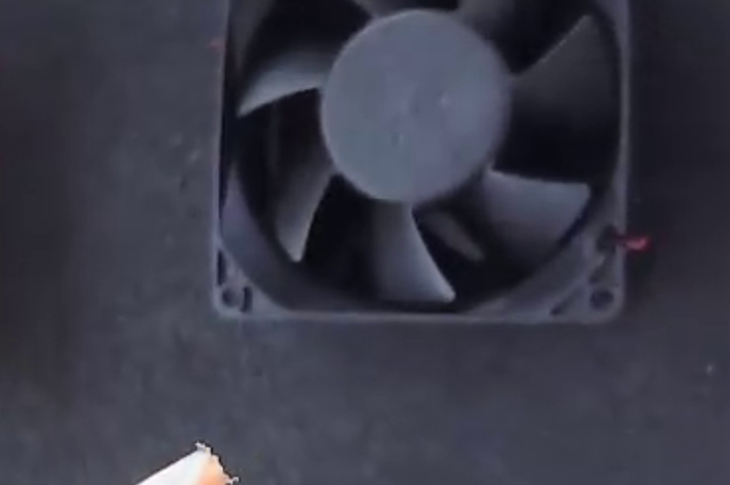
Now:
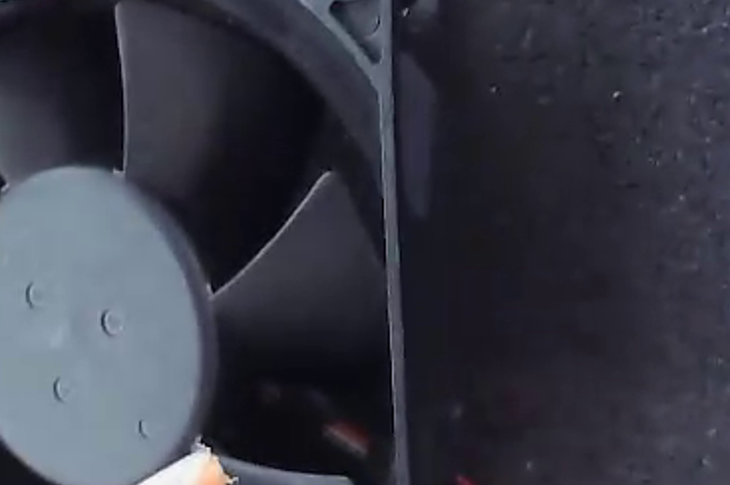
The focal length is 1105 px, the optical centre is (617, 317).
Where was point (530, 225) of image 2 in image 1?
[682, 79]
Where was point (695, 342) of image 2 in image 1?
out of view
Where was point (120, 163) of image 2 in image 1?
[450, 13]
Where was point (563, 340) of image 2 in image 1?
[701, 148]
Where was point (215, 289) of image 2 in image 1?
[511, 81]
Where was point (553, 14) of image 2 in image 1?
out of view
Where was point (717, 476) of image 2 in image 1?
out of view
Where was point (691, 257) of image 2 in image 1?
out of view
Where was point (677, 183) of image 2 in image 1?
out of view
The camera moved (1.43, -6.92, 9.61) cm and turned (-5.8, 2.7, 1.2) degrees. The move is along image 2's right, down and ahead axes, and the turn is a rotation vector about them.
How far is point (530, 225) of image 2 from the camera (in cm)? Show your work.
In image 1: (682, 79)
Lens distortion: small
Without the rotation = (682, 79) rotated by (5.8, -2.7, -1.2) degrees = (625, -41)
Parallax in y = -41 - 225 = -266 px
Pixels from centre = -41 - 317 = -358 px
Depth = (focal length · move down - pixels from centre · move ahead) / parallax = (1105 · (-6.92) - (-358) · 9.61) / (-266) = (-7646.6 - (-3440.38)) / (-266) = -4206.22 / (-266) = 15.8 cm
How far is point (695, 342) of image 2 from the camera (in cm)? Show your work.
In image 1: out of view, so can't triangulate
Depth by eye ≈ 15.6 cm
